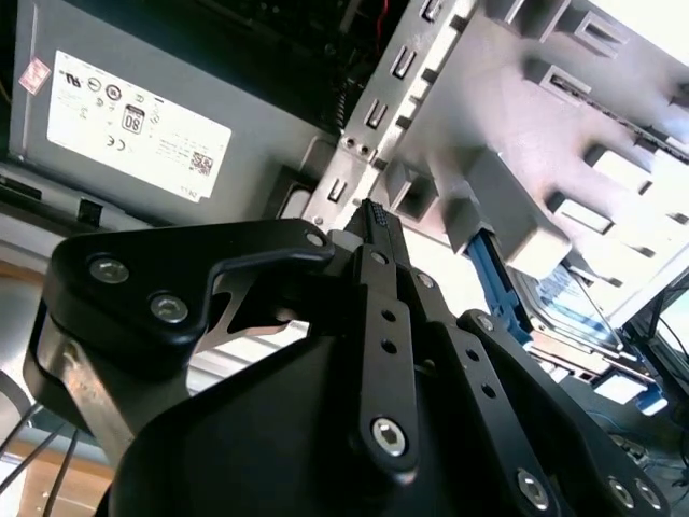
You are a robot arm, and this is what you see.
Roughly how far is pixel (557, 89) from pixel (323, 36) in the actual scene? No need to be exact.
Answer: roughly 17 centimetres
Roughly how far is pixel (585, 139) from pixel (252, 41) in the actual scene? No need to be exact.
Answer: roughly 27 centimetres
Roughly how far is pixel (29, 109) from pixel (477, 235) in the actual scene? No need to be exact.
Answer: roughly 30 centimetres
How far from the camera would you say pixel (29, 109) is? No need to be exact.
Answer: Around 19 centimetres.
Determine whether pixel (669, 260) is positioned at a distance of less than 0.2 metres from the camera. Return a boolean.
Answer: false
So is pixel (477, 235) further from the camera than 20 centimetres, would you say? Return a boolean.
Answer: true
